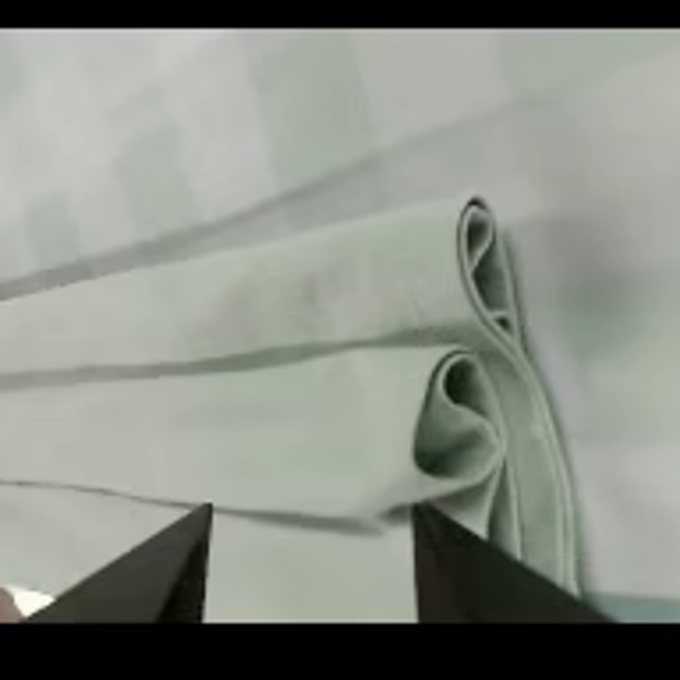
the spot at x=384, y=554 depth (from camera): 10.5 inches
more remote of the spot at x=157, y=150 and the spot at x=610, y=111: The spot at x=157, y=150
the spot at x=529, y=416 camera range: 8.5 inches
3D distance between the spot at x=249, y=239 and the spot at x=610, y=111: 5.0 inches
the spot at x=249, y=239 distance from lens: 10.7 inches
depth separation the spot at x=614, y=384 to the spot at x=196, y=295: 3.4 inches
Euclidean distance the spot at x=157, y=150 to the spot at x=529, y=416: 6.3 inches
